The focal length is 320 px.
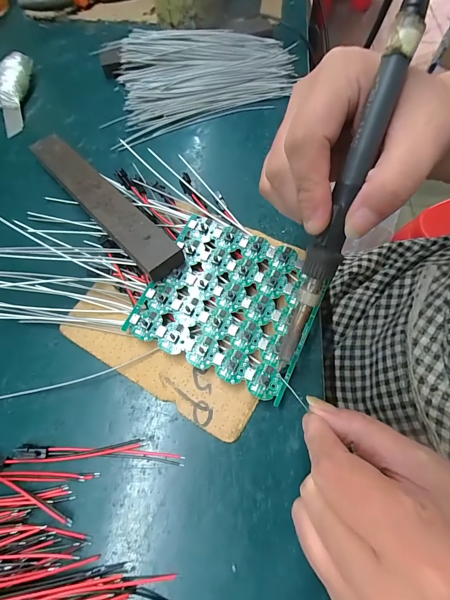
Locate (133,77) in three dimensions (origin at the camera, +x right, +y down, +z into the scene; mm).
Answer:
(-104, -253, 359)

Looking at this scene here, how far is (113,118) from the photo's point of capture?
34.3cm

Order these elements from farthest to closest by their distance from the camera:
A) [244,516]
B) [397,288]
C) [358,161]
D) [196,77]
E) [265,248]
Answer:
[196,77] > [397,288] > [265,248] > [244,516] > [358,161]

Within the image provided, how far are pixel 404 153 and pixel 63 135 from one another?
33.3 centimetres

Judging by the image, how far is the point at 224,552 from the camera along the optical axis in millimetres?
173

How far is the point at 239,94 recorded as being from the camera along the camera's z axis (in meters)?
0.349

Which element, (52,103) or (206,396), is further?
(52,103)

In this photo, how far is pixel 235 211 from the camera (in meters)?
0.279

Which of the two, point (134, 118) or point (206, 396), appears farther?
point (134, 118)

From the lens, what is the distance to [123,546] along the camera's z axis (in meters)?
0.178

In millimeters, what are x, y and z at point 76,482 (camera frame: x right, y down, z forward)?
(-90, 111, 192)

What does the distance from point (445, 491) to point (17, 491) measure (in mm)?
226

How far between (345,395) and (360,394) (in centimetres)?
1.4

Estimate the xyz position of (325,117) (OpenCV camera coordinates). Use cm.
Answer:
(4.5, -8.2, 14.2)

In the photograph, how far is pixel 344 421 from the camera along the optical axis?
6.44 inches

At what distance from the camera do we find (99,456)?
0.649ft

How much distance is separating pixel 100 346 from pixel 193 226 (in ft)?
0.376

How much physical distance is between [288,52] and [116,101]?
7.93 inches

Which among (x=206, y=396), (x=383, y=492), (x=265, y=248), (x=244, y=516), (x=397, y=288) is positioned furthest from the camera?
(x=397, y=288)

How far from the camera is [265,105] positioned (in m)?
0.345

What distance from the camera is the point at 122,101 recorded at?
35.5 centimetres

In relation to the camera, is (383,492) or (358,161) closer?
(383,492)
